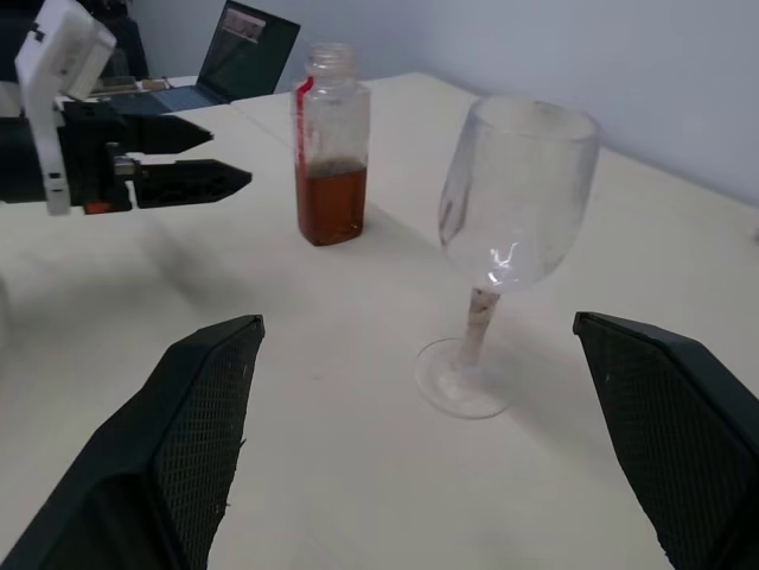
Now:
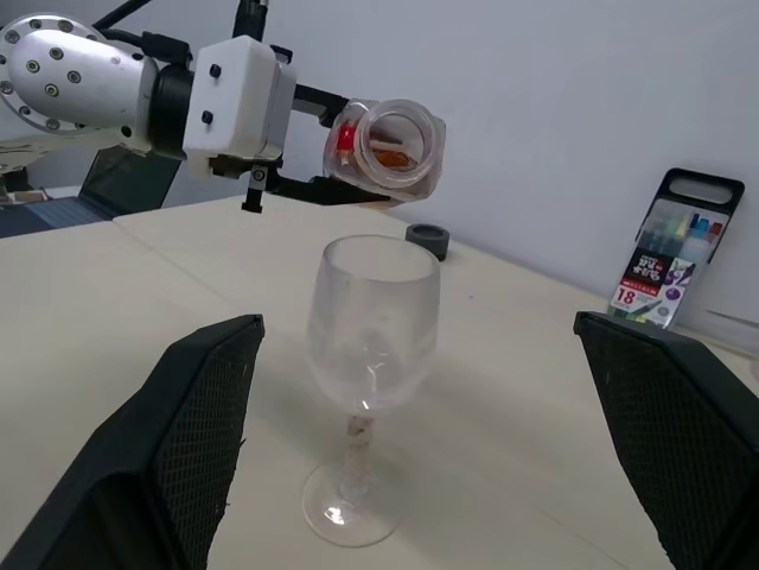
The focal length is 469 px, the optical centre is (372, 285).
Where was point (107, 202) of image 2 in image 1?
[221, 91]
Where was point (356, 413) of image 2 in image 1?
[482, 287]
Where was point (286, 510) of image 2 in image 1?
[400, 377]
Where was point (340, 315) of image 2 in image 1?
[480, 177]
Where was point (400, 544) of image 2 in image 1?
[511, 421]
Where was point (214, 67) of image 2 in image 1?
moved
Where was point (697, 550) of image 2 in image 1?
on the gripper
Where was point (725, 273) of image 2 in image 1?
out of view
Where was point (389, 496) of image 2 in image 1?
[501, 378]
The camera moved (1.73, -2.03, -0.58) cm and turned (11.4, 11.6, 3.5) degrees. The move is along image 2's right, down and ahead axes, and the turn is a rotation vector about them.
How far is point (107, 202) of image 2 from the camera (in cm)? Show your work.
Match in image 1: (221, 91)
Lens distortion: small
With the camera's turn undone = (221, 91) rotated by (-11.4, -11.6, -3.5) degrees = (111, 194)
Disparity in y = 194 - 202 = -8 px, too small to triangulate
Depth ≈ 106.0 cm
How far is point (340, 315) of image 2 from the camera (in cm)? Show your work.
Match in image 1: (480, 177)
Lens distortion: small
With the camera's turn undone = (480, 177) rotated by (-11.4, -11.6, -3.5) degrees = (378, 271)
Disparity in y = 271 - 315 = -44 px
Pixels from centre = 271 - 285 = -14 px
Depth = (focal length · move down - pixels from centre · move ahead) / disparity = (469 · (-2.03) - (-14) · (-0.58)) / (-44) = (-952.07 - 8.12) / (-44) = -960.19 / (-44) = 21.8 cm
